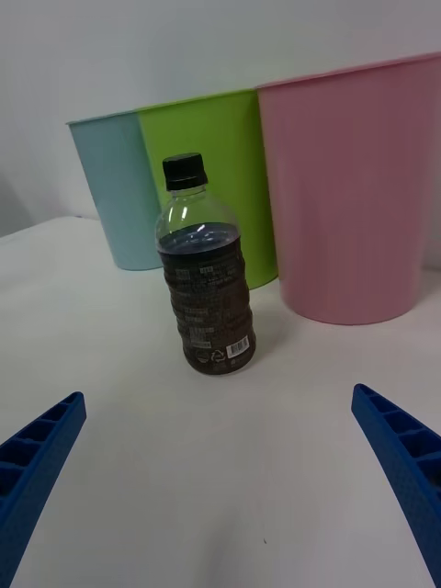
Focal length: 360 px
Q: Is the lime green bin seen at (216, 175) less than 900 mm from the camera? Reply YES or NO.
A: YES
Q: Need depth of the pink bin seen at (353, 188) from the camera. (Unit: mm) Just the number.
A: 289
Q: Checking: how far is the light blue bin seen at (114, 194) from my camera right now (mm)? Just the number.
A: 493
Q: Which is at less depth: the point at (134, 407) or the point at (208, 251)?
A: point at (208, 251)
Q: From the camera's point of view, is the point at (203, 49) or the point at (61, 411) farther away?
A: point at (203, 49)
